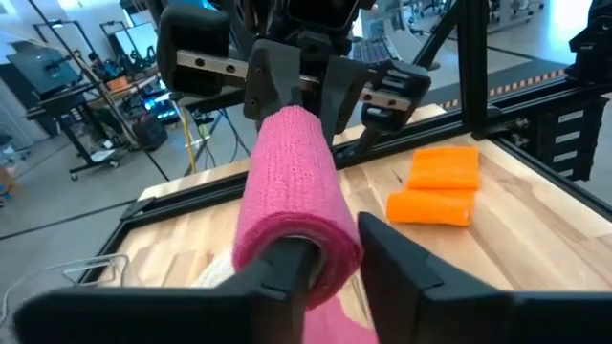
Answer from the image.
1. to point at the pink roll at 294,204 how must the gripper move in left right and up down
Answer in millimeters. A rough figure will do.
left: 14 millimetres / up: 16 millimetres
